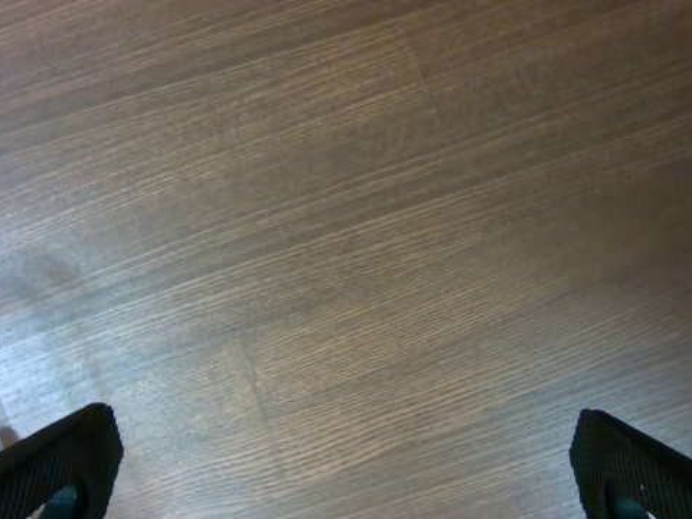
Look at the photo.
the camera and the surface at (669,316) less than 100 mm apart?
nope

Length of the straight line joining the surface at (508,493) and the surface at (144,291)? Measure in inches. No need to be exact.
About 10 in.

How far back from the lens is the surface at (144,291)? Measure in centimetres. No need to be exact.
30 cm from the camera.

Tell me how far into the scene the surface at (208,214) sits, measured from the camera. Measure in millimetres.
300 mm, roughly.

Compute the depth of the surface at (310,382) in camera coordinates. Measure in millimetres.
296 mm, roughly.

